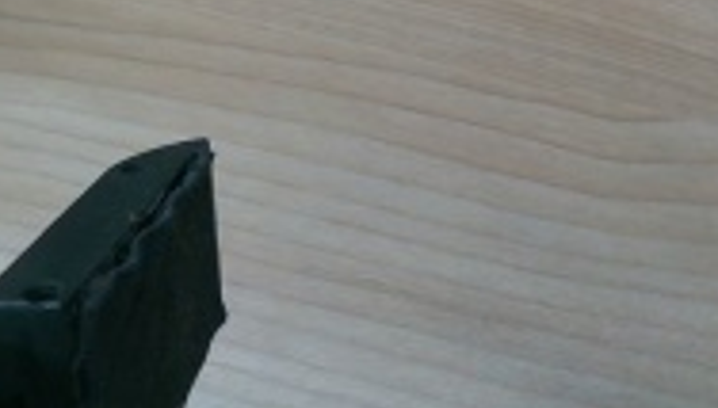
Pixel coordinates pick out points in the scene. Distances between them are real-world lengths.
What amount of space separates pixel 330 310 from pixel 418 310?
0.015 metres

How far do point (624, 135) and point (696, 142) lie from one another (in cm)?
1.4

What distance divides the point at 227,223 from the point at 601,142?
7.4cm

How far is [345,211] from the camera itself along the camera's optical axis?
0.158m

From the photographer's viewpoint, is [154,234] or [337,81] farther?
[337,81]

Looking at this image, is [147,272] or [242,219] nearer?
[147,272]

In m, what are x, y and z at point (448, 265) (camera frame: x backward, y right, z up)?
(-0.150, 0.016, -0.011)

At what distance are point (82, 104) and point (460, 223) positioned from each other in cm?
8.3

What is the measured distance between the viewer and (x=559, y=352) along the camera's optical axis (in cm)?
13.9

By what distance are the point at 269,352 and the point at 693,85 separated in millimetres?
99

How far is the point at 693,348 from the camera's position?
13.7 centimetres

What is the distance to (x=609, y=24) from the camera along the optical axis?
0.175 meters

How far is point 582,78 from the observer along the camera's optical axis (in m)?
0.169

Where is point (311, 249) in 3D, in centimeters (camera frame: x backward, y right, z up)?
(-15.4, -0.8, -0.8)

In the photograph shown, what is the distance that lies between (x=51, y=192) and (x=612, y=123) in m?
0.111

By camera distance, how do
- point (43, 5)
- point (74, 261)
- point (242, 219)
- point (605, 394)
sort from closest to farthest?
point (74, 261), point (605, 394), point (242, 219), point (43, 5)

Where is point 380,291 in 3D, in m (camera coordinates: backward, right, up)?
(-0.148, 0.004, -0.015)

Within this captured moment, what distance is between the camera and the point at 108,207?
0.272ft

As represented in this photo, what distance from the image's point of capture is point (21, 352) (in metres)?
0.068

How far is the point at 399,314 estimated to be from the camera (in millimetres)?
146

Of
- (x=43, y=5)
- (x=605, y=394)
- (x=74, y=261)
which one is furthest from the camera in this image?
(x=43, y=5)

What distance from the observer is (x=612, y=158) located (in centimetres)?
15.8
